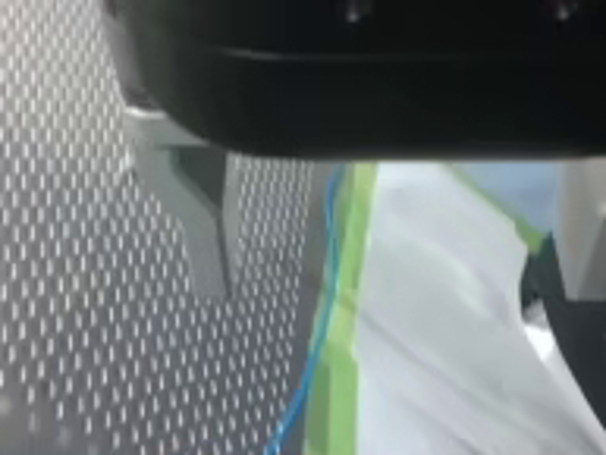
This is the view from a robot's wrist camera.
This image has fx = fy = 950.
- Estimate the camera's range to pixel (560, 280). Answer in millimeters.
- 1147 millimeters.
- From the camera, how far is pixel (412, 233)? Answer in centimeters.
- Its depth is about 102.6 centimeters.
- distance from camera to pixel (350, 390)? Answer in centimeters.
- 78.3 centimeters from the camera.
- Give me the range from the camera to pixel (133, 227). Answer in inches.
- Maybe 28.9 inches.
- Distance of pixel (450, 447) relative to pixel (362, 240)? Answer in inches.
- 8.9 inches
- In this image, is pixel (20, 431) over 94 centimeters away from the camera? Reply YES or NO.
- NO.
